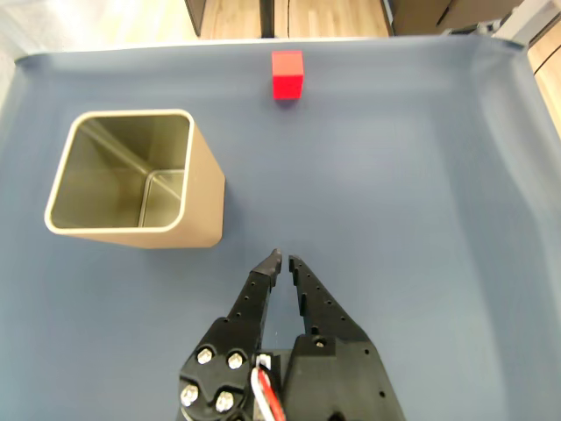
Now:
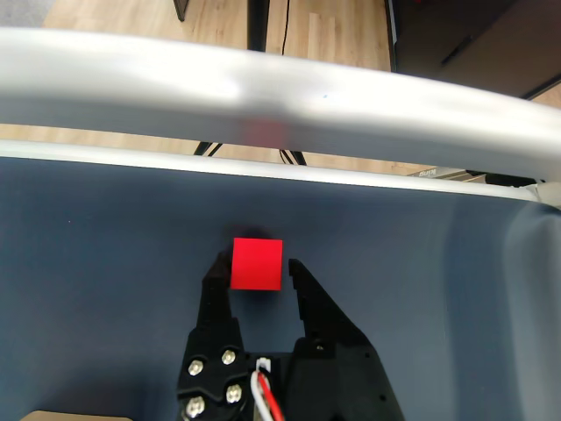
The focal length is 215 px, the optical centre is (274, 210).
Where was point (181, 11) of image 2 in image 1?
[197, 28]
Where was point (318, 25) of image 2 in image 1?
[317, 20]
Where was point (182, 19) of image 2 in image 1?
[199, 34]
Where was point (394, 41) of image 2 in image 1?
[391, 21]
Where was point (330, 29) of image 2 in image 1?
[328, 21]
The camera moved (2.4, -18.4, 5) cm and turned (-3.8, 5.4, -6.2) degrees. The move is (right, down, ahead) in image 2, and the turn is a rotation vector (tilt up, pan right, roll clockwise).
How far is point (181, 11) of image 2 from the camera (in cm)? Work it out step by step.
Same point in image 1: (197, 28)
Lens distortion: small
Without the rotation = (197, 28) rotated by (3.8, -5.4, 6.2) degrees = (191, -15)
Parallax in y = -15 - 11 = -26 px
Pixels from centre = -15 - 210 = -225 px
Depth = (focal length * move down - pixels from centre * move ahead) / parallax = (215 * (-18.4) - (-225) * 5) / (-26) = (-3956 - (-1125)) / (-26) = -2831 / (-26) = 108.9 cm
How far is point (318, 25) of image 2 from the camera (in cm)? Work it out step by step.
Same point in image 1: (317, 20)
Lens distortion: small
Without the rotation = (317, 20) rotated by (3.8, -5.4, 6.2) degrees = (320, 2)
Parallax in y = 2 - 25 = -23 px
Pixels from centre = 2 - 210 = -208 px
Depth = (focal length * move down - pixels from centre * move ahead) / parallax = (215 * (-18.4) - (-208) * 5) / (-23) = (-3956 - (-1040)) / (-23) = -2916 / (-23) = 126.8 cm
